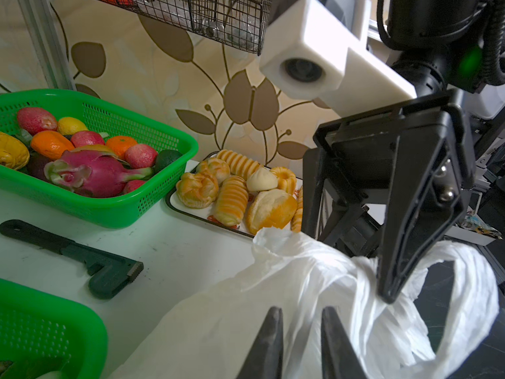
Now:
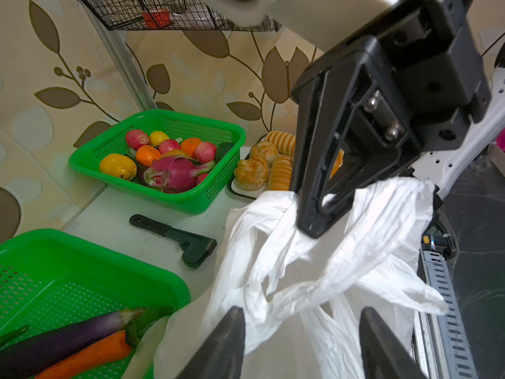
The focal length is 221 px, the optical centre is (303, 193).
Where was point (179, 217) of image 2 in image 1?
[88, 229]
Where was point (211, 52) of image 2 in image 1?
[171, 52]
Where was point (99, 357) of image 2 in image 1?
out of view
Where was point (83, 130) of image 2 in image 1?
out of view
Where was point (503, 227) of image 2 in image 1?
hidden
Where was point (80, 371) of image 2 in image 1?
out of view
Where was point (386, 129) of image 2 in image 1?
moved
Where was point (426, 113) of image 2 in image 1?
moved
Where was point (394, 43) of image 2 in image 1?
moved
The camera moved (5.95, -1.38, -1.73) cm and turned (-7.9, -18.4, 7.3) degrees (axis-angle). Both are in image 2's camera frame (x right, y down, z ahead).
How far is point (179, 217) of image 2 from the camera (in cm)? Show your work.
Same point in image 1: (88, 229)
Lens distortion: small
With the camera's turn undone = (88, 229) rotated by (7.9, 18.4, -7.3) degrees = (201, 211)
Parallax in x = 201 - 179 = 22 px
Pixels from centre = 201 - 303 = -102 px
Depth = (focal length * move right - pixels from centre * move ahead) / parallax = (221 * 5.95 - (-102) * (-1.73)) / 22 = (1314.95 - 176.46) / 22 = 1138.49 / 22 = 51.7 cm
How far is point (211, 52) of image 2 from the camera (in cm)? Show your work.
Same point in image 1: (171, 52)
Lens distortion: small, but non-square pixels can throw off triangulation
Depth: about 59.2 cm
